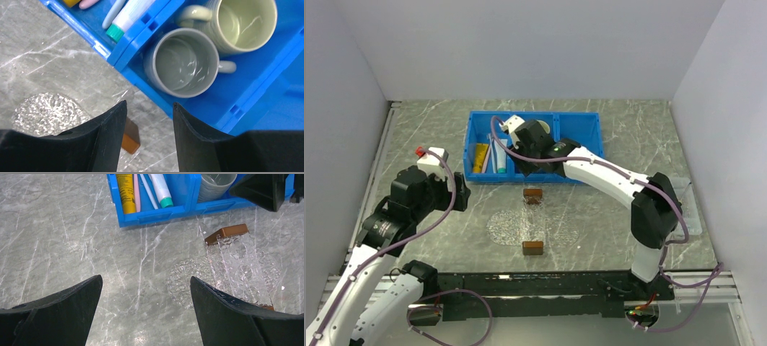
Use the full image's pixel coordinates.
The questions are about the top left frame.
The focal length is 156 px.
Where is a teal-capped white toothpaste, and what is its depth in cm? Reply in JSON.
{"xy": [131, 16], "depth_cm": 23.7}
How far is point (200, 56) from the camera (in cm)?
24.6
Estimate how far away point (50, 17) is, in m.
0.251
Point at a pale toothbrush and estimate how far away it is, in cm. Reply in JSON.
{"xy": [113, 12], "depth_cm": 24.9}
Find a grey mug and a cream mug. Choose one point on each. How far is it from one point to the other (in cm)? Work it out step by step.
Grey mug: pixel (181, 62), depth ≈ 29.2 cm
Cream mug: pixel (243, 21), depth ≈ 26.3 cm
Difference across the image ≈ 12.2 cm
Depth difference = 29.2 − 26.3 = 2.9 cm
Total distance = √(difference across the image² + depth difference²) = √(12.2² + 2.9²) = 12.5 cm
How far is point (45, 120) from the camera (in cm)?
26.6
